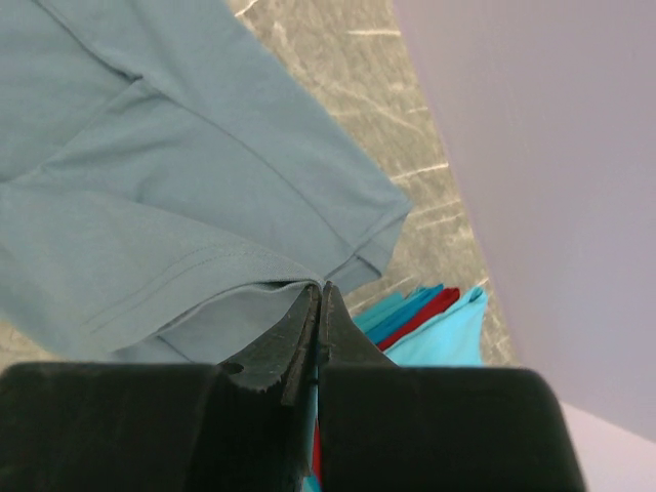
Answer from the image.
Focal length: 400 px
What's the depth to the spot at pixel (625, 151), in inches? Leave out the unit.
12.1
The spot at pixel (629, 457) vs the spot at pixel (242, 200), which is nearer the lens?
spot at pixel (242, 200)
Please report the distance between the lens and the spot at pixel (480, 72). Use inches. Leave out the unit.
14.6
